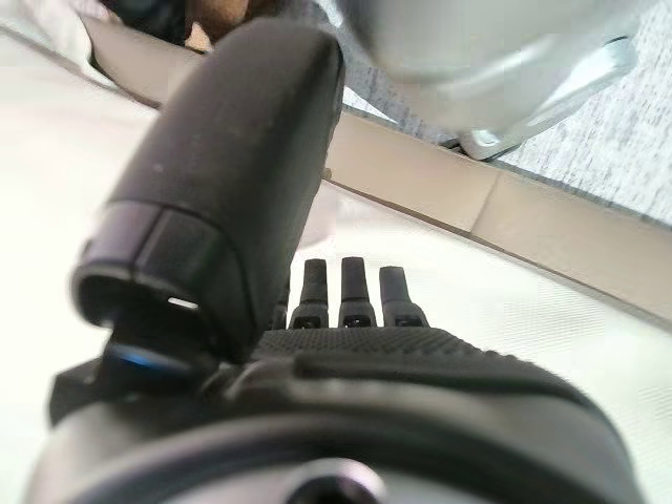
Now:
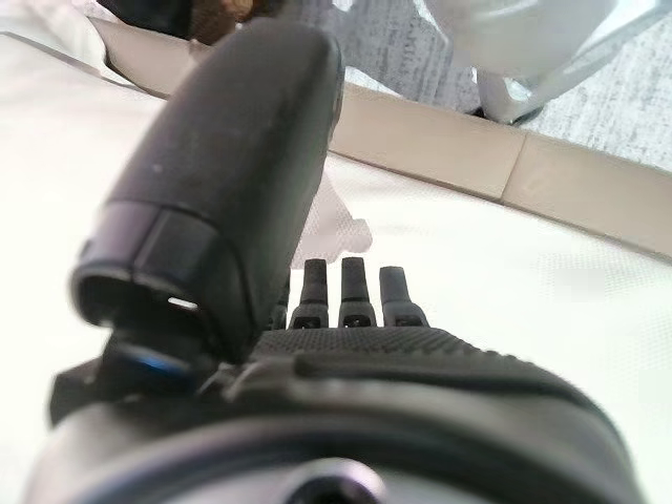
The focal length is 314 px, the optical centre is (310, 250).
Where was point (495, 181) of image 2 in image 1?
[466, 214]
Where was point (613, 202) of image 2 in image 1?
[579, 243]
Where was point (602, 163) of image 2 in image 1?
[570, 205]
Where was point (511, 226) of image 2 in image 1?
[474, 265]
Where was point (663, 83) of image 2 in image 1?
[640, 126]
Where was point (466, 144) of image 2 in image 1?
[442, 176]
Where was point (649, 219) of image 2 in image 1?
[612, 263]
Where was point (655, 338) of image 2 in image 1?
[601, 390]
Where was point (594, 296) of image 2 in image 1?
[546, 343]
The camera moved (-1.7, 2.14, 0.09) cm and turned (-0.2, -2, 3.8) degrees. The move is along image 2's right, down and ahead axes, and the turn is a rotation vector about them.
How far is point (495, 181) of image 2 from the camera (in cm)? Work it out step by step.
Same point in image 1: (466, 214)
Lens distortion: small
Without the rotation = (466, 214) rotated by (0.2, 2, -3.8) degrees = (477, 201)
Disparity in y = 201 - 181 = 20 px
Pixels from centre = 201 - 250 = -49 px
Depth = (focal length · move down - pixels from centre · move ahead) / disparity = (314 · 2.14 - (-49) · 0.09) / 20 = (671.96 - (-4.41)) / 20 = 676.37 / 20 = 33.8 cm
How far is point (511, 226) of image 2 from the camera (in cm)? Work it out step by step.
Same point in image 1: (474, 265)
Lens distortion: small
Without the rotation = (474, 265) rotated by (0.2, 2, -3.8) degrees = (489, 253)
Disparity in y = 253 - 226 = 27 px
Pixels from centre = 253 - 250 = 3 px
Depth = (focal length · move down - pixels from centre · move ahead) / disparity = (314 · 2.14 - 3 · 0.09) / 27 = (671.96 - 0.27) / 27 = 671.69 / 27 = 24.9 cm
